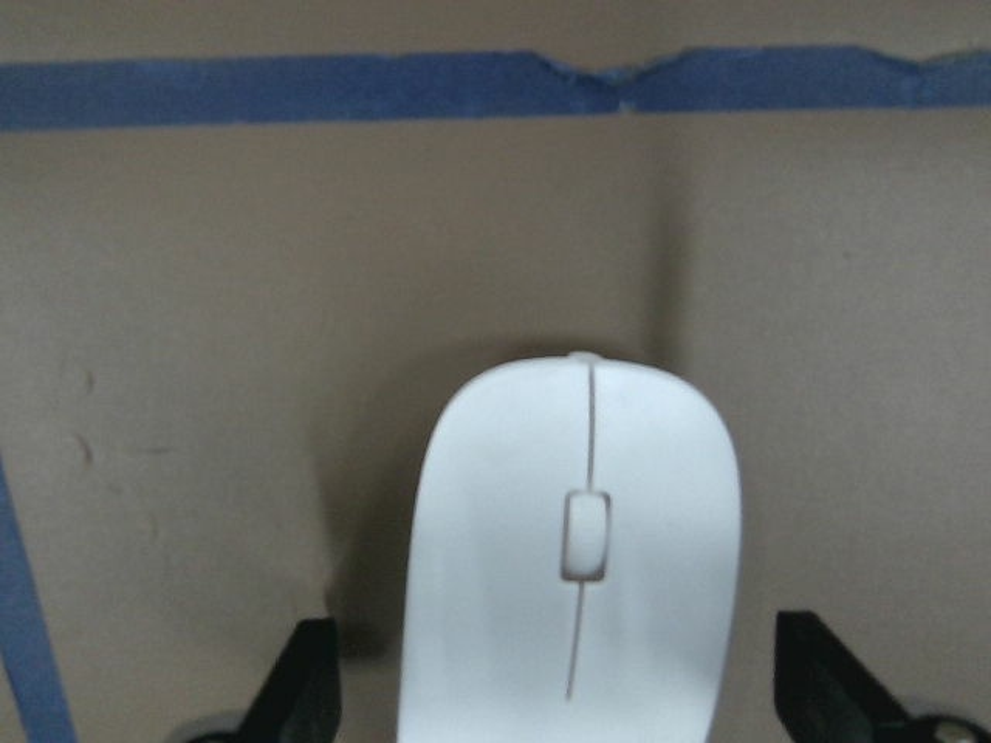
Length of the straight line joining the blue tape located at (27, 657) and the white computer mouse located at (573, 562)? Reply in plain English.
The actual distance between the blue tape located at (27, 657) and the white computer mouse located at (573, 562) is close to 114 millimetres.

